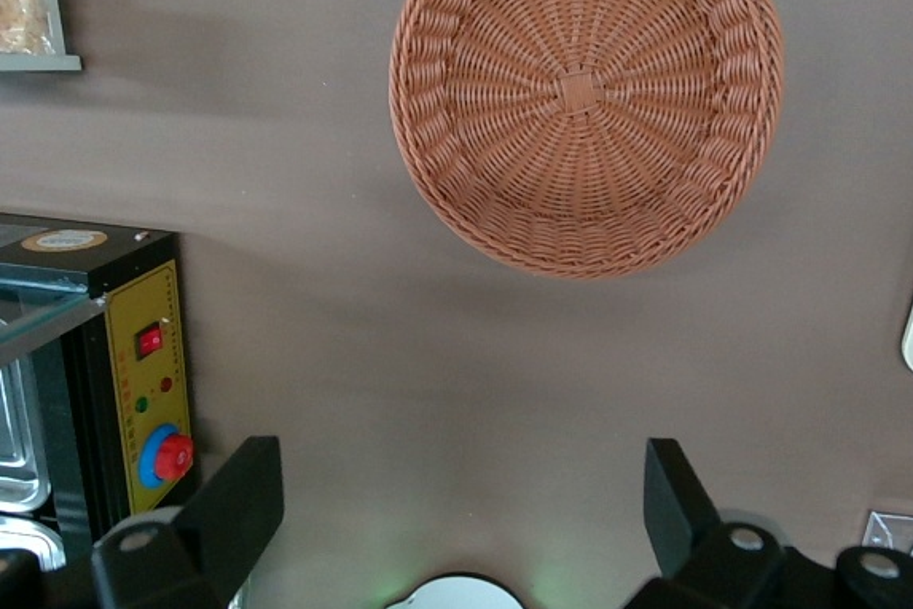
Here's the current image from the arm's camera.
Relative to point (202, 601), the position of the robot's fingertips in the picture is higher.
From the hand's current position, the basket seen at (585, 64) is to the right.
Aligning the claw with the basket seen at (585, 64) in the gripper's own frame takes 7.1 centimeters to the right and 14.2 centimeters up.
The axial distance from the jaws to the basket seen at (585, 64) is 35.6 centimeters.
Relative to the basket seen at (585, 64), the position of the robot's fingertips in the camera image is lower.
